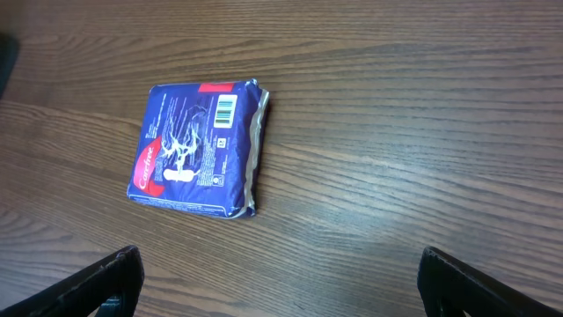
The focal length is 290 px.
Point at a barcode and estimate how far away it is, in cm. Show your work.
Pixel: (227, 99)
Edges: (222, 127), (227, 95)
Size in pixels = √((227 − 222)² + (127 − 95)²) = 32 px
Physical size ≈ 3.1 cm
Depth = focal length × physical size / size in pixels = 290 × 3.1 / 32 = 28.1 cm
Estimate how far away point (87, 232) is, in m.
0.361
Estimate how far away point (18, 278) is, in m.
0.383
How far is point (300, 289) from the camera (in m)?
0.265
